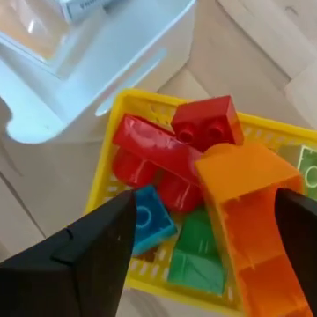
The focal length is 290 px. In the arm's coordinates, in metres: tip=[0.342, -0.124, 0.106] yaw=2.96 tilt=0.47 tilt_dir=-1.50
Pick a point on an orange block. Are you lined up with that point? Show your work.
Orange block: at (250, 220)
Spot straight below the gripper: (212, 205)
Gap right in the image ≈ 0.013 m
Gap up in the image ≈ -0.005 m
Image right, in the arm's axes = (cos(yaw), sin(yaw)) = (cos(2.96), sin(2.96)) = (-0.984, 0.181)
Image up, in the arm's axes = (-sin(yaw), cos(yaw)) = (-0.181, -0.984)
Move = gap right * image right + gap up * image up = 0.013 * (-0.984, 0.181) + (-0.005) * (-0.181, -0.984) = (-0.012, 0.007) m
New position = tip + move = (0.342, -0.124) + (-0.012, 0.007) = (0.330, -0.117) m
Distance to move = sqrt((-0.012)^2 + 0.007^2) = 0.014 m
Lined up (within 0.02 m)? 0.014 < 0.02, so yes
